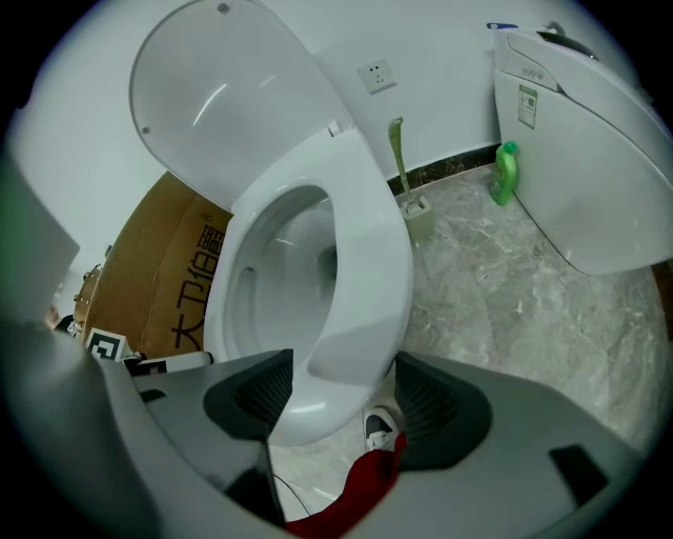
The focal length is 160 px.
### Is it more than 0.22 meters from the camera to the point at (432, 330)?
yes

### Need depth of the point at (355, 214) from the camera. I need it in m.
roughly 0.146 meters

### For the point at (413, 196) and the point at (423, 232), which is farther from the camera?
the point at (413, 196)

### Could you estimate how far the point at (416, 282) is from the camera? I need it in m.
roughly 0.472 meters

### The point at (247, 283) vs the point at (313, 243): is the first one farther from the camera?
no

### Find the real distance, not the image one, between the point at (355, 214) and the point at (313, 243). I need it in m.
roughly 0.265 meters

